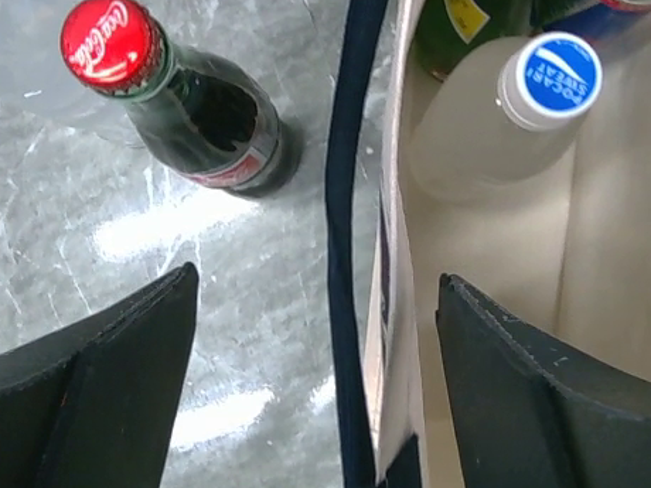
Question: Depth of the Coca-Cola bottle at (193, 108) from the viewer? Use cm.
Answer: Approx. 20.1 centimetres

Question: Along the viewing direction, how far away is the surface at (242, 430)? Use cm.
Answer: Approx. 40.0 centimetres

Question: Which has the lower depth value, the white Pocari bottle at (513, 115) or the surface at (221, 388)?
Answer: The white Pocari bottle at (513, 115)

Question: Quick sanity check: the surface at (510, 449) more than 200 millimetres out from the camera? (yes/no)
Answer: No

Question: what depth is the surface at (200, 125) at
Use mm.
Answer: Approx. 210 millimetres

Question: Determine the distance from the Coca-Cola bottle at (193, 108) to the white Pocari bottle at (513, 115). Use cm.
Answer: Approx. 11.4 centimetres

